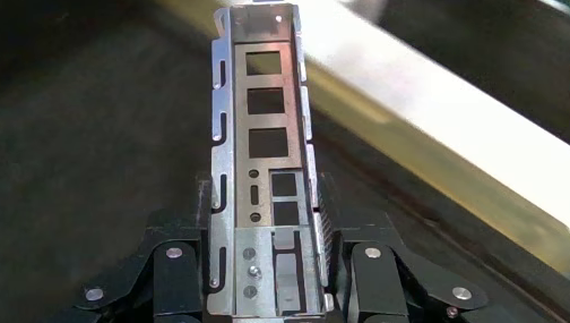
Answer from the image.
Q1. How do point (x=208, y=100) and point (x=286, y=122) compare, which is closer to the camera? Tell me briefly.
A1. The nearer one is point (x=286, y=122).

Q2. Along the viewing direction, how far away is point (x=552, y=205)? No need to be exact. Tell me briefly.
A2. It's about 16in away.

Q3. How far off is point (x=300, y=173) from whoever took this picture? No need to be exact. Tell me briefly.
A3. 6in.

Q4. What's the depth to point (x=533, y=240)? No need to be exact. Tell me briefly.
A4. That's 13in.

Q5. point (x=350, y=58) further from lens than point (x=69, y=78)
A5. yes

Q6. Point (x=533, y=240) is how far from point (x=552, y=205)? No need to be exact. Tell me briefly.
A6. My estimate is 3in.

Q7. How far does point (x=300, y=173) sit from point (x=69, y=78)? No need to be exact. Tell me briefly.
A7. Roughly 9in.

